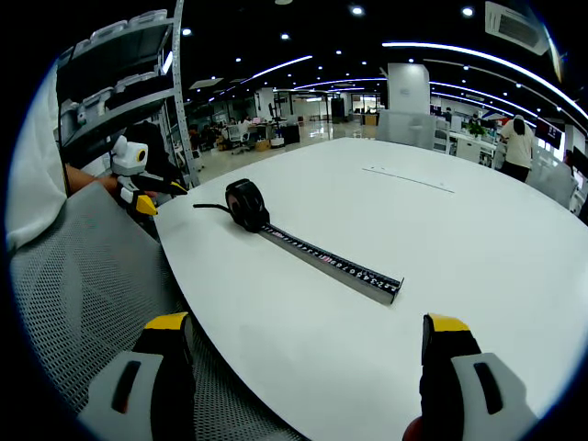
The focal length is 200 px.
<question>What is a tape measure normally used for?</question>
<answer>Measuring lengths</answer>
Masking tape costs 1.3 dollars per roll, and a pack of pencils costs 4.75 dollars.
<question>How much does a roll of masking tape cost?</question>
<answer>1.3 dollars</answer>
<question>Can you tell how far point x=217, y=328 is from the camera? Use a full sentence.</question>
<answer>The distance from the camera to point x=217, y=328 comes out to 18.5 centimeters.</answer>
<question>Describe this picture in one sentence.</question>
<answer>A black tape measure lies partly pulled out on a white table in a large open office, with gripper fingers with yellow tips at the bottom of the view.</answer>
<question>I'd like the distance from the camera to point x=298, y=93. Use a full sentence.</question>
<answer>Point x=298, y=93 sits 554.1 centimeters from the camera.</answer>
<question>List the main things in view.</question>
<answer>Tape measure, white table, gripper fingers, shelves, ceiling lights, a person</answer>
